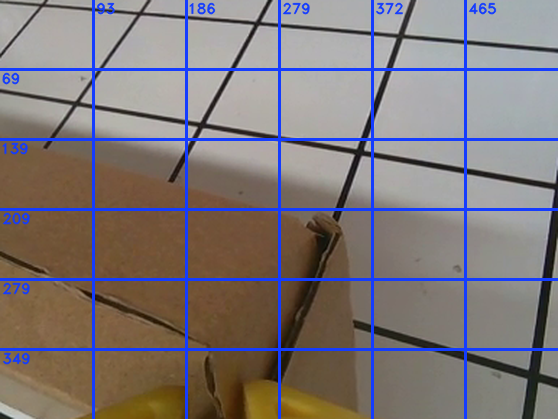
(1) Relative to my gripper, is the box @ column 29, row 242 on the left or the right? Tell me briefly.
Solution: From what I can see, left.
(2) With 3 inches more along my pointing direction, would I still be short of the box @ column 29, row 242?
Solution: no
